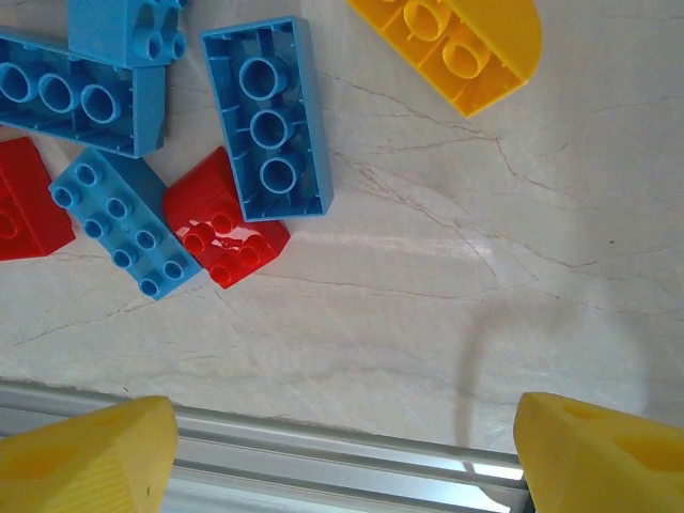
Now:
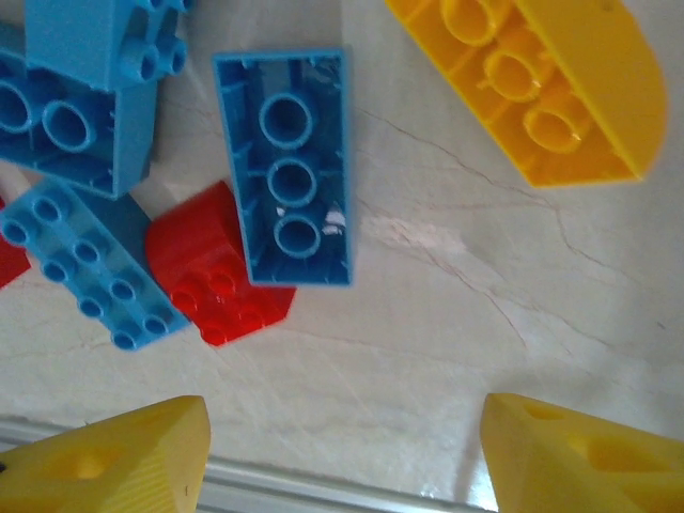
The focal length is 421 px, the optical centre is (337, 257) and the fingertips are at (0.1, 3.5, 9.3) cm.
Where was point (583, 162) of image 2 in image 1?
[491, 84]
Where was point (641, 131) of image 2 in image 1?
[522, 46]
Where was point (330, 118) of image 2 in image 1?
[295, 76]
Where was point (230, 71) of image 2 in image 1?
[214, 45]
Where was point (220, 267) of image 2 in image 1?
[221, 210]
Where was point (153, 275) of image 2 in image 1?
[169, 226]
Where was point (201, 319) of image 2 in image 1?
[209, 260]
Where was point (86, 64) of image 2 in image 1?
[109, 48]
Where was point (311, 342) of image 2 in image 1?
[307, 288]
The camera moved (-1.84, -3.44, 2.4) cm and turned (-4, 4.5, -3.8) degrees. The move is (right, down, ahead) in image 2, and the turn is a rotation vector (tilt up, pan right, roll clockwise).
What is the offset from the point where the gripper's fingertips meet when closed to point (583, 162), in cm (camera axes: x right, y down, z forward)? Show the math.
Same point in image 1: (491, 84)
Lens distortion: small
Corrected for the turn = (491, 84) rotated by (4, -4.5, 3.8) degrees = (471, 63)
Disparity in x = 471 - 583 = -112 px
Pixels from centre = 471 - 337 = 134 px
Depth = (focal length * move right - pixels from centre * move ahead) / disparity = (421 * (-1.84) - 134 * 2.4) / (-112) = (-774.64 - 321.6) / (-112) = -1096.24 / (-112) = 9.8 cm
Right of the camera = (x - centre x) * depth / focal length = (583 - 337) * 9.8 / 421 = 5.7 cm
Down from the camera = (y - centre y) * depth / focal length = (162 - 257) * 9.8 / 421 = -2.2 cm
Offset = (right, down, depth) - fingertips = (5.7, -2.2, 9.8) - (0.1, 3.5, 9.3) = (5.6, -5.7, 0.5) cm
Would closing now pinch that exact spot? no
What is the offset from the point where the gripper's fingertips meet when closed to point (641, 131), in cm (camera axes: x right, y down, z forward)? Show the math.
Same point in image 1: (522, 46)
Lens distortion: small
Corrected for the turn = (522, 46) rotated by (4, -4.5, 3.8) degrees = (504, 27)
Disparity in x = 504 - 641 = -137 px
Pixels from centre = 504 - 337 = 167 px
Depth = (focal length * move right - pixels from centre * move ahead) / disparity = (421 * (-1.84) - 167 * 2.4) / (-137) = (-774.64 - 400.8) / (-137) = -1175.44 / (-137) = 8.6 cm
Right of the camera = (x - centre x) * depth / focal length = (641 - 337) * 8.6 / 421 = 6.2 cm
Down from the camera = (y - centre y) * depth / focal length = (131 - 257) * 8.6 / 421 = -2.6 cm
Offset = (right, down, depth) - fingertips = (6.2, -2.6, 8.6) - (0.1, 3.5, 9.3) = (6.1, -6.1, -0.7) cm
Would closing now pinch that exact spot? no
